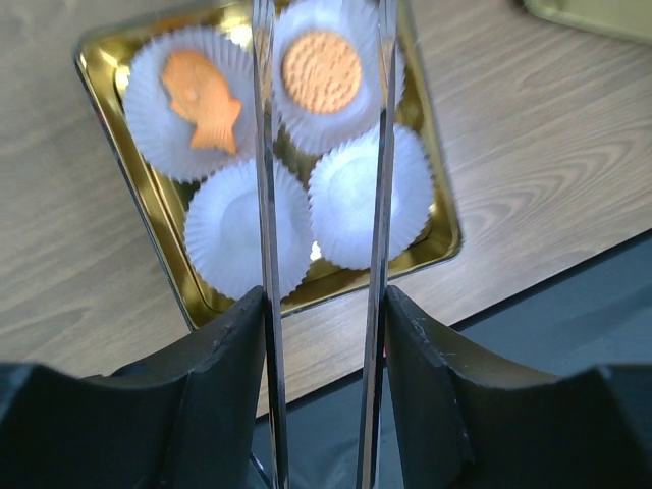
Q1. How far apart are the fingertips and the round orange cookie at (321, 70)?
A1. My estimate: 156mm.

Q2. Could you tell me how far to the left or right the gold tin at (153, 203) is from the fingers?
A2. Looks like 100mm to the left.

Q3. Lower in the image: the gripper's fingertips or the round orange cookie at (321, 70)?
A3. In the image, the gripper's fingertips appear lower than the round orange cookie at (321, 70).

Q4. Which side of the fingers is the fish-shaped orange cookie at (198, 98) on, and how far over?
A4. Just about 74mm to the left.

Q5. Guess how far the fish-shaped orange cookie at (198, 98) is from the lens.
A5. 230mm or so.

